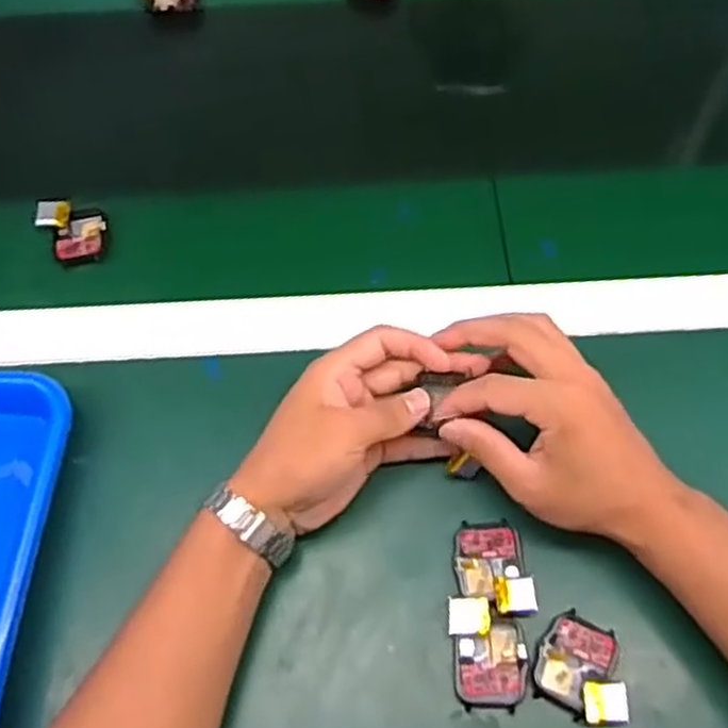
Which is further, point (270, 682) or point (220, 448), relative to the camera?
point (220, 448)

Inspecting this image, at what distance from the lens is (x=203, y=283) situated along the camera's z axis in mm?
574

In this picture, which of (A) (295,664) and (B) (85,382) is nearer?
(A) (295,664)

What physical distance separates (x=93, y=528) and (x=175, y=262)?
19.1 cm

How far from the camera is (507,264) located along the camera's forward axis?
55.1 cm

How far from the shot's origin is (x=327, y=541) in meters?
0.48

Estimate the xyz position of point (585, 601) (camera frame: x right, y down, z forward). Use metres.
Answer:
(0.123, 0.131, 0.449)

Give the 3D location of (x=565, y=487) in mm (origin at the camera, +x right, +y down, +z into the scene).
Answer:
(103, 63, 412)

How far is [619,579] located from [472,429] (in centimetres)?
12.0

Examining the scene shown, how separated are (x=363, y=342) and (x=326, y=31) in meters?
0.36

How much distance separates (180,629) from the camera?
1.312ft

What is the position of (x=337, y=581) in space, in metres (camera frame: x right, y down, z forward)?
(-0.015, 0.123, 0.464)

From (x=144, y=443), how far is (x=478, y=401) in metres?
0.22

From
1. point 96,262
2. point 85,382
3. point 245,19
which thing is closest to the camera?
point 85,382

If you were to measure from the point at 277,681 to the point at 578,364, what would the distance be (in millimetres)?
233

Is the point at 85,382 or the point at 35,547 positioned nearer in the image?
the point at 35,547

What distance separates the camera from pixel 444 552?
1.532 ft

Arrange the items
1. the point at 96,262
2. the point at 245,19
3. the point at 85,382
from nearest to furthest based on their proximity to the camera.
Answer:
the point at 85,382, the point at 96,262, the point at 245,19

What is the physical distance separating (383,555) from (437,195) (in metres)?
0.27

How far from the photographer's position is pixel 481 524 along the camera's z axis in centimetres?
46.5

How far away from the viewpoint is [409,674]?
44.1 cm

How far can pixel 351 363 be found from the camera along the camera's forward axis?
447 millimetres

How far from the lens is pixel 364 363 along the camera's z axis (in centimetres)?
44.8
